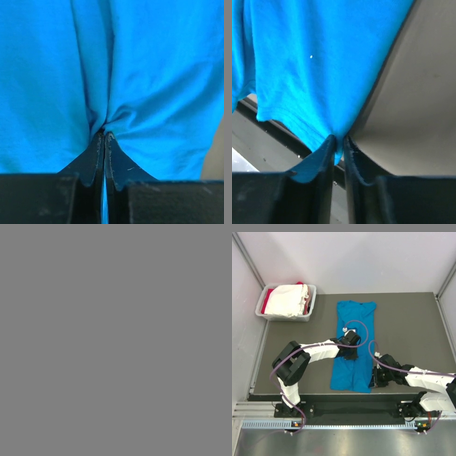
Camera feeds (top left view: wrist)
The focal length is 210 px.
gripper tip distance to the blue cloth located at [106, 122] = 1 centimeter
